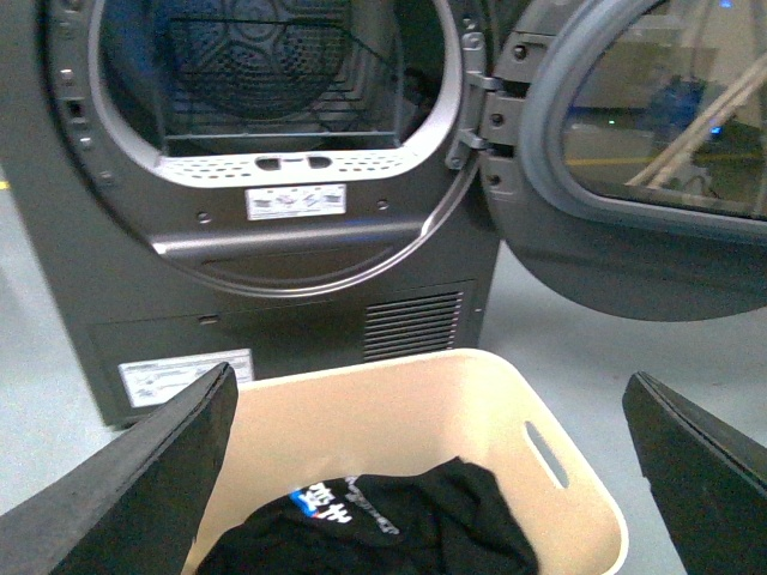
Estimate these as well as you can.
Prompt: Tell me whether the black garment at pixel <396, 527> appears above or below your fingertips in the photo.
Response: The black garment at pixel <396, 527> appears below the fingertips in the photo.

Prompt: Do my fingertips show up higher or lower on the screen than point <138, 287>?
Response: In the shot, the fingertips appear lower than point <138, 287>.

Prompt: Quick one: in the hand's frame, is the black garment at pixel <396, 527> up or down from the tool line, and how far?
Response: The gripper should go 35 cm down.

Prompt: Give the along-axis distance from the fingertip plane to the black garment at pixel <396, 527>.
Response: It's 20 cm.

